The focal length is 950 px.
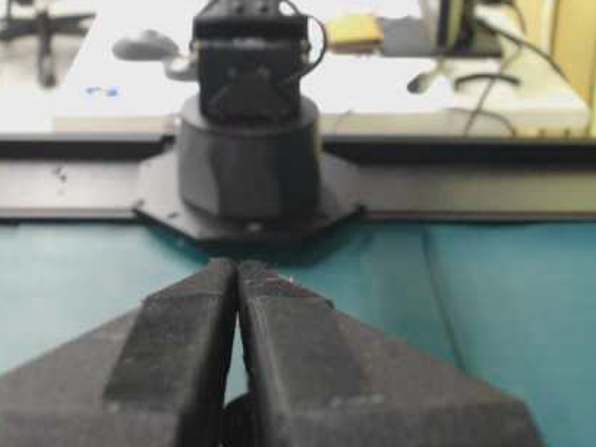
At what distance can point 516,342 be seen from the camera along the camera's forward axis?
57.2 centimetres

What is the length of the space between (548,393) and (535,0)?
1.534 metres

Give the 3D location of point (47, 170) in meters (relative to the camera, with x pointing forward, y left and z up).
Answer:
(0.807, 0.214, 0.045)

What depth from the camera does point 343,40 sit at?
3.944ft

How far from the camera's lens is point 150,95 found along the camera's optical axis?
3.354 ft

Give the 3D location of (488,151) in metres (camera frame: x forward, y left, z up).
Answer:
(0.828, -0.163, 0.061)

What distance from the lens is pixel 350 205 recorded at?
2.293ft

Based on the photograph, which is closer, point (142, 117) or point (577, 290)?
point (577, 290)

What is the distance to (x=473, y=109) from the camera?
3.497 ft

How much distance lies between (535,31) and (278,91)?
4.704 ft

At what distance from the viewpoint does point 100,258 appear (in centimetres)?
67.5

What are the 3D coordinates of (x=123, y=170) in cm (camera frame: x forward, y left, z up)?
(81.9, 15.0, 4.6)

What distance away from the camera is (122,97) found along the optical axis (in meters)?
1.013

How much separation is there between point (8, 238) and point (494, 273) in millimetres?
351

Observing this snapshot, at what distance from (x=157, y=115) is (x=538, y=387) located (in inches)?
22.24

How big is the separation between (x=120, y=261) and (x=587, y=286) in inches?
12.61

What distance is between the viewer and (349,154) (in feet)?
2.681

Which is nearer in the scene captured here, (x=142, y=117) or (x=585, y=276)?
(x=585, y=276)

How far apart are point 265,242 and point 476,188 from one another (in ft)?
0.689

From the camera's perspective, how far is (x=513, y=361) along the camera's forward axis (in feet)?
1.820
